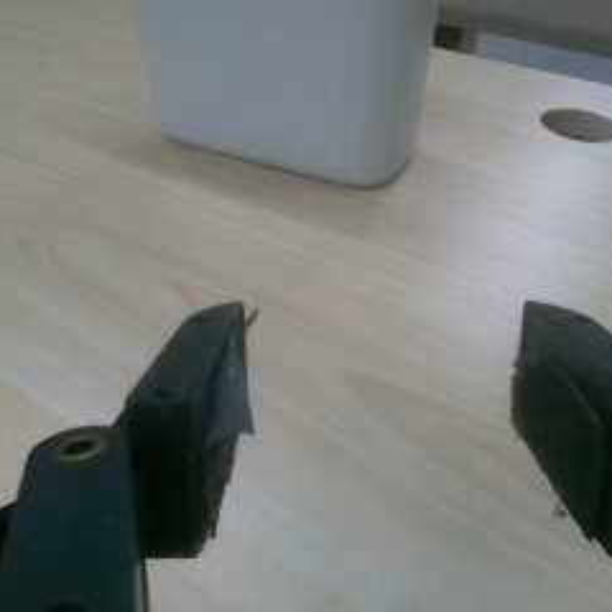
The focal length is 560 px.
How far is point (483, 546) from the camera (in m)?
0.153
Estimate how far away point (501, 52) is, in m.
2.276
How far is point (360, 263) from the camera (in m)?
0.241
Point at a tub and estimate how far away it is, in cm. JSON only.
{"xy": [286, 77], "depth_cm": 25.5}
